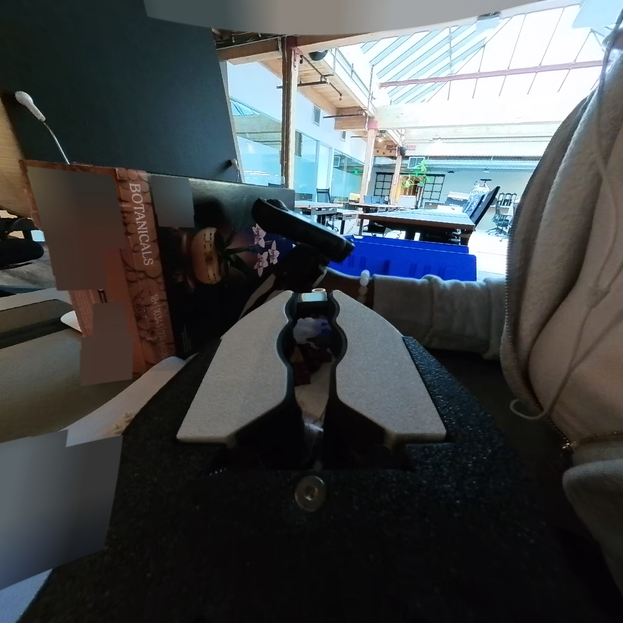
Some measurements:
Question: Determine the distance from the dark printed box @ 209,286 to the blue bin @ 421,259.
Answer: 33.9 centimetres

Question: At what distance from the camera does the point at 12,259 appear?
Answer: 145.5 centimetres

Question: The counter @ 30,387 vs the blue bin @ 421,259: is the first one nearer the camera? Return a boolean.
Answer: true

